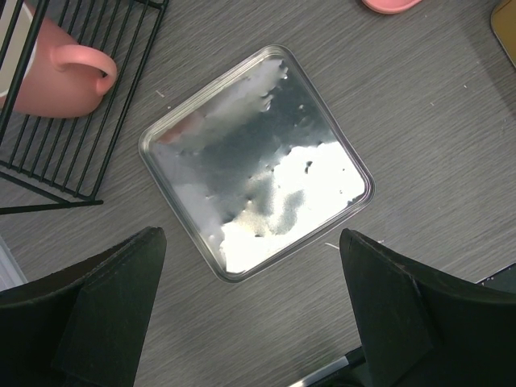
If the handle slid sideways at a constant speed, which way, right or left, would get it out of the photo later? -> right
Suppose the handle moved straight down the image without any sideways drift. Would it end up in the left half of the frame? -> yes
